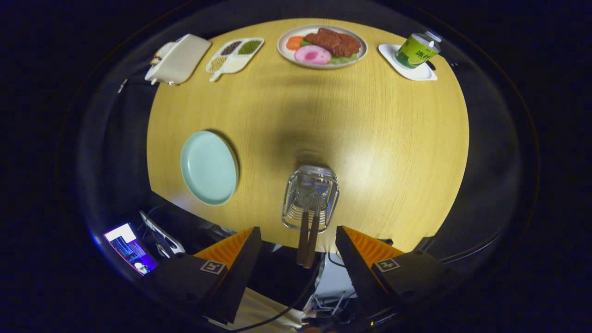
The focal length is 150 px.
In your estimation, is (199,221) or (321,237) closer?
(321,237)

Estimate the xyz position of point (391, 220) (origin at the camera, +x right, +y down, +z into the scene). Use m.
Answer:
(0.216, 0.130, 0.294)

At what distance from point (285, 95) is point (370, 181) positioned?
268 millimetres

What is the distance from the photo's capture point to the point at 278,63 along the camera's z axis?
0.257 metres

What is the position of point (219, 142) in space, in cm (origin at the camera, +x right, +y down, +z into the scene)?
(-19.0, -8.2, 31.7)

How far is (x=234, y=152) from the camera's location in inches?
12.89

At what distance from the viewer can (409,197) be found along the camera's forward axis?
27.4cm

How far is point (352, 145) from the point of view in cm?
27.6

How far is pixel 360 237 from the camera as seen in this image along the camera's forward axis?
0.380 feet

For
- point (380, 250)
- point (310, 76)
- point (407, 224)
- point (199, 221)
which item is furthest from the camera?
point (199, 221)

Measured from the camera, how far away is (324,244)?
0.338 meters

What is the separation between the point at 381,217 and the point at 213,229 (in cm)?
108.2

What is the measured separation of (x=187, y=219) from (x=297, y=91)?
1.202 metres

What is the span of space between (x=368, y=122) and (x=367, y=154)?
0.235 feet

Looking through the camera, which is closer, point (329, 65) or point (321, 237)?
point (329, 65)

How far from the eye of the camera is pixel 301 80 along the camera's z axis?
262mm

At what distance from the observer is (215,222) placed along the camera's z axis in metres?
0.395
